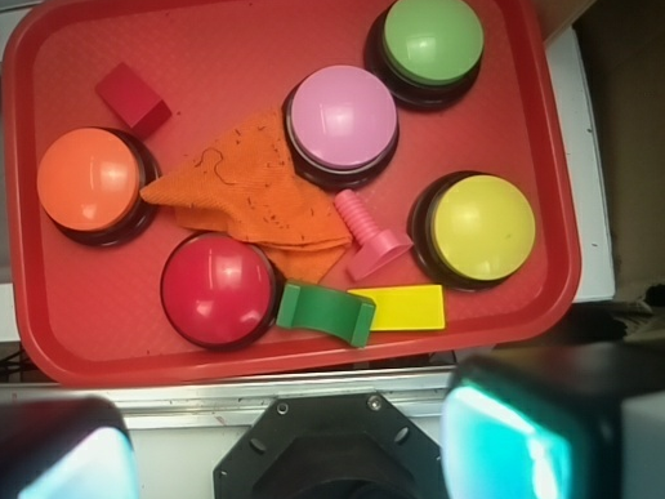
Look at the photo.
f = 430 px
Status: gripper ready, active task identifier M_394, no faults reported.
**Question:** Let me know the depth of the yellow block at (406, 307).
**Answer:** It's roughly 296mm from the lens.

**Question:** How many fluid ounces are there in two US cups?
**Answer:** 16 fluid ounces

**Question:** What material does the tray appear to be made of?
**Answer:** Plastic

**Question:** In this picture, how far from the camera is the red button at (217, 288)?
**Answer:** That's 264mm.

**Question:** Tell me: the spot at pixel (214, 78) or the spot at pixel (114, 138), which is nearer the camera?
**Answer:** The closer one is the spot at pixel (114, 138).

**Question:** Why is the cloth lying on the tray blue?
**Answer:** The cloth on the tray is orange, not blue.

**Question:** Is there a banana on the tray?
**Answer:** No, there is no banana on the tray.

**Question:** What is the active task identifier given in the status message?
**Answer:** M_394

